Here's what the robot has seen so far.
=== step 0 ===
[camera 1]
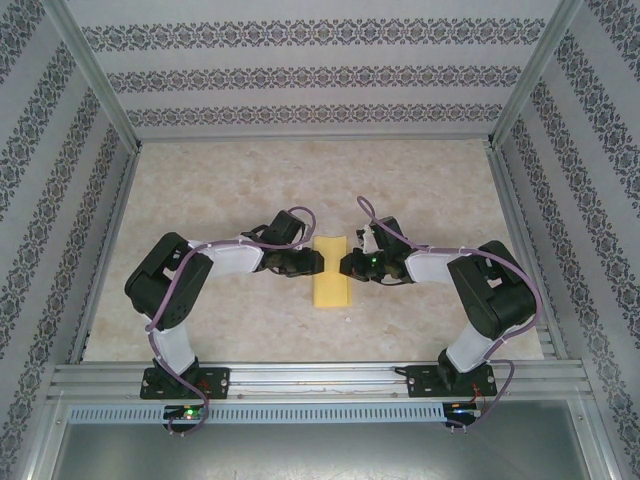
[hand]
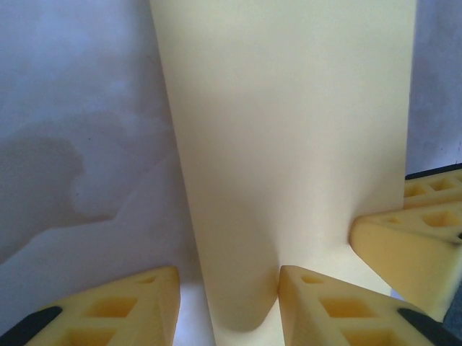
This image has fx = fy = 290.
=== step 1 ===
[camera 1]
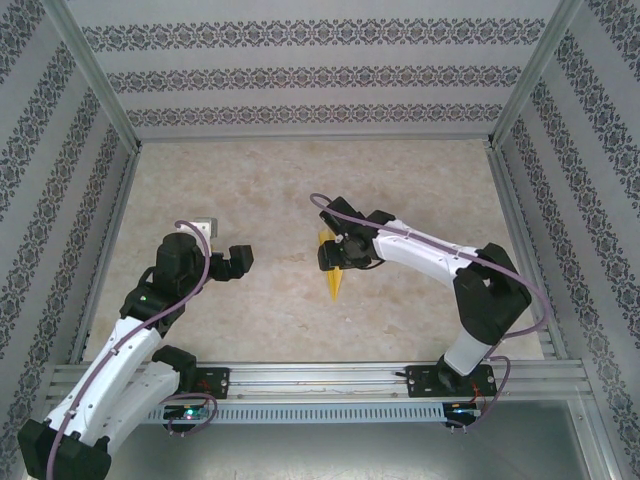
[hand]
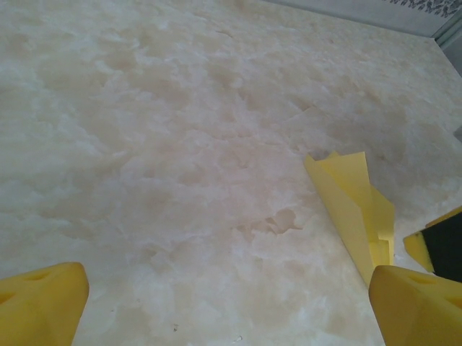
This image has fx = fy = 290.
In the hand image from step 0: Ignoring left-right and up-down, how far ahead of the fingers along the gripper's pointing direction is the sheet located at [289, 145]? 2 centimetres
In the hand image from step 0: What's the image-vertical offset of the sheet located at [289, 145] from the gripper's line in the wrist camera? up 4 centimetres
